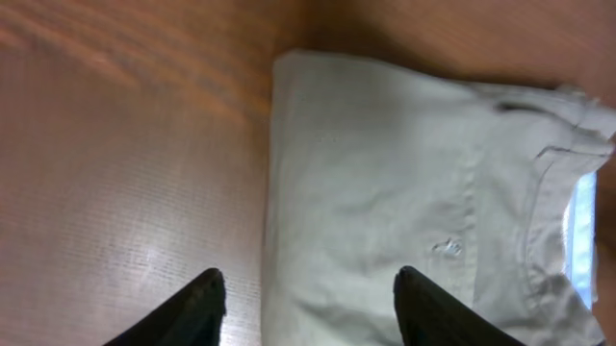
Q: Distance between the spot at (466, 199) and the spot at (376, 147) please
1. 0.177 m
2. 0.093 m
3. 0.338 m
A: 2
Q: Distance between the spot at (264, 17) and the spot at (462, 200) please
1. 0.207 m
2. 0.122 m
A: 1
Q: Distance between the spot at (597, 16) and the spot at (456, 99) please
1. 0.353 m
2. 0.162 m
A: 2
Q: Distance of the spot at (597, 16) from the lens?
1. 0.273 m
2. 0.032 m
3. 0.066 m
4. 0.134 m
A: 1
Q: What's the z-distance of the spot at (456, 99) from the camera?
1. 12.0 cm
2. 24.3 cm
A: 2
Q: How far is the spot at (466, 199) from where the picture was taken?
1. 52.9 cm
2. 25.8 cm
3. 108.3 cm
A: 2
